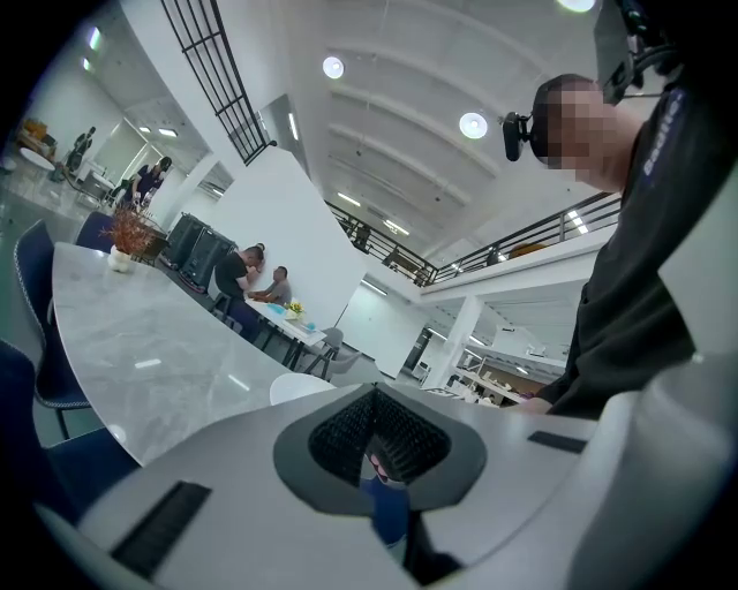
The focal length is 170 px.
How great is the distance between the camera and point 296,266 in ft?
10.184

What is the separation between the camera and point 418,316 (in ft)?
19.302

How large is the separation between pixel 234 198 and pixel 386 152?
181.63 inches

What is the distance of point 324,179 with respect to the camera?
262.84 inches

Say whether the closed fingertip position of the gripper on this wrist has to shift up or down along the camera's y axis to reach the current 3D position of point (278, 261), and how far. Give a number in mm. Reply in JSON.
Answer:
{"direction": "up", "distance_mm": 747}

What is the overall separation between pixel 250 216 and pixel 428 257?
20.259 ft

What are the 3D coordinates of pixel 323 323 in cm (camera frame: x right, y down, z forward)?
(-87.5, 48.0, 310.6)

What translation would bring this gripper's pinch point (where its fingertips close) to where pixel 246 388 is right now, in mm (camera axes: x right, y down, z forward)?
(-390, 228, 318)

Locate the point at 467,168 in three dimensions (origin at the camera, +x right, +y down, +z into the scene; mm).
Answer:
(2741, -3663, 3901)

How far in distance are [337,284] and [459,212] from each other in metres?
5.026

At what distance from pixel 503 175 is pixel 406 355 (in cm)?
620.8

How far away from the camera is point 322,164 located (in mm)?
5868

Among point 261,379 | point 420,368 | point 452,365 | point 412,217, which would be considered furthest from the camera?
point 412,217

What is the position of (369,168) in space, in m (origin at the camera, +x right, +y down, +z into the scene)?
(-0.058, -4.770, 5.579)

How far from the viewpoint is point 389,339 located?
5.653 m

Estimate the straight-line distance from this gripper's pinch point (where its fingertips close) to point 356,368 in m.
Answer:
4.242

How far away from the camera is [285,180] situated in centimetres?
325.3

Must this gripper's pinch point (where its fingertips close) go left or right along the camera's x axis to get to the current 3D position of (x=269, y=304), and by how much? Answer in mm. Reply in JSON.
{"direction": "left", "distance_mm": 999}

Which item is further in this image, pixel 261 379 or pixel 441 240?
pixel 441 240

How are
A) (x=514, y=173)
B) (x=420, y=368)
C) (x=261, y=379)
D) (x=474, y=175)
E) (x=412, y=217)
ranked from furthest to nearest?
(x=412, y=217) → (x=420, y=368) → (x=474, y=175) → (x=514, y=173) → (x=261, y=379)

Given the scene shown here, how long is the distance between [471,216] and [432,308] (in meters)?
3.144

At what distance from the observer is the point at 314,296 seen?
3.113 m

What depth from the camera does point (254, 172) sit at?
3.178 metres

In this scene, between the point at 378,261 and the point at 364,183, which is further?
the point at 364,183

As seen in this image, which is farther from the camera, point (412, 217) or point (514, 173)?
point (412, 217)

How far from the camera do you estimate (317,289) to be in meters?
3.135

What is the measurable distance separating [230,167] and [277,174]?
1.196 meters
